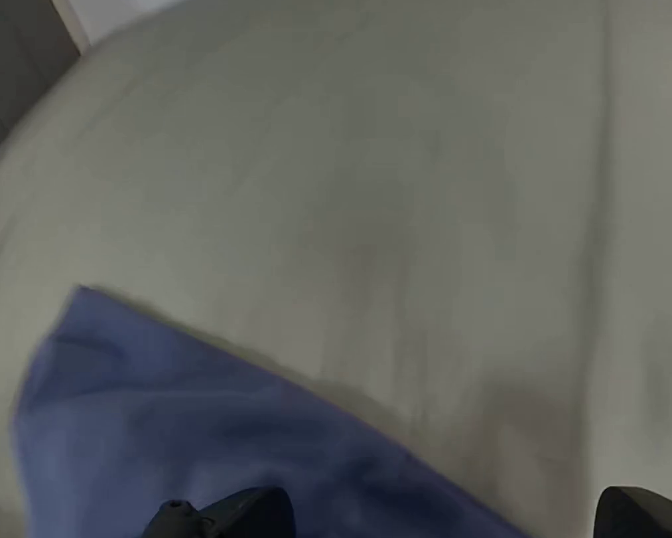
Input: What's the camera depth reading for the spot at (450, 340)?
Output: Maybe 13.0 cm.
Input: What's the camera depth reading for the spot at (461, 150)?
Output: Maybe 18.3 cm.
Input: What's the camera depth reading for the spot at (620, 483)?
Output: Maybe 8.5 cm.
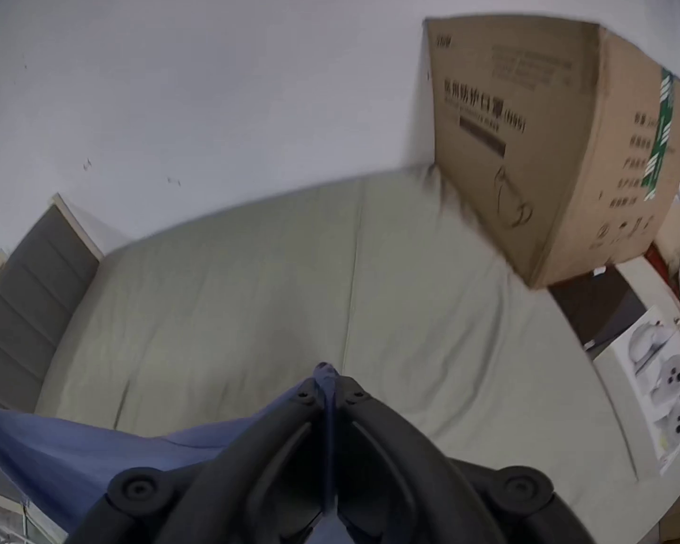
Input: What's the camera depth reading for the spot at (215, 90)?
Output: Maybe 62.2 cm.
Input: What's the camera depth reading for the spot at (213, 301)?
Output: Maybe 60.2 cm.
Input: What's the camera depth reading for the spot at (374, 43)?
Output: Maybe 58.7 cm.
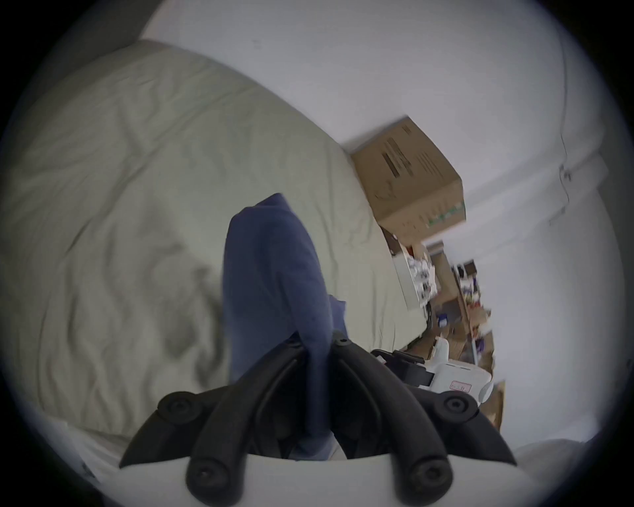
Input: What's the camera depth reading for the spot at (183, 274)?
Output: Maybe 22.5 cm.
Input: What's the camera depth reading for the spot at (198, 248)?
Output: Maybe 25.7 cm.
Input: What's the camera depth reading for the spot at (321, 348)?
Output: Maybe 8.8 cm.
